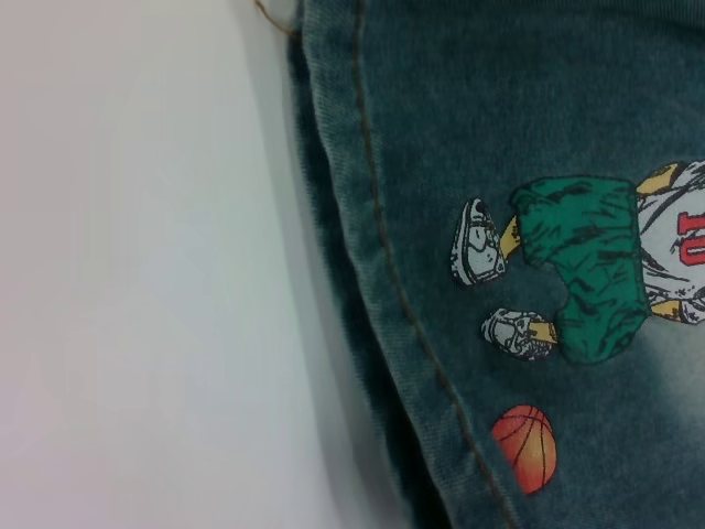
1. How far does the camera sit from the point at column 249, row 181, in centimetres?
17.1 cm
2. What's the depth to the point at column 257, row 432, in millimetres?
173 mm
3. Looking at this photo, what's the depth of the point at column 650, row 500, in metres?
0.242 m
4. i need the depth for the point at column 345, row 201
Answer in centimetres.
17.9 cm
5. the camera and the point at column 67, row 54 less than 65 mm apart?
no
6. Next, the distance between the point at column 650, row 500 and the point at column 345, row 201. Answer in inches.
6.4 in
